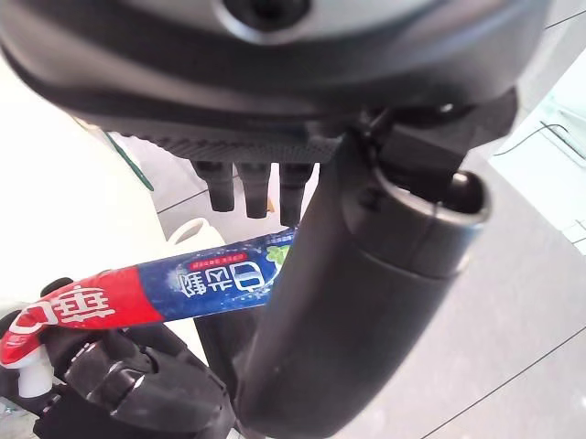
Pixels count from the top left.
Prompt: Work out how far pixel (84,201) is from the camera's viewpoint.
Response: 43.4 centimeters

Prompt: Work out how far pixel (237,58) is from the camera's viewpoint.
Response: 4.4 centimeters

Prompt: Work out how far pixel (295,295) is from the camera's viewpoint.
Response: 8.2 centimeters

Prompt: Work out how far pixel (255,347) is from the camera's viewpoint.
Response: 10.0 centimeters

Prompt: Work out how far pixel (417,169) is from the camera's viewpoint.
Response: 6.1 centimeters

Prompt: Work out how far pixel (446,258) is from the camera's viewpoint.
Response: 6.7 centimeters

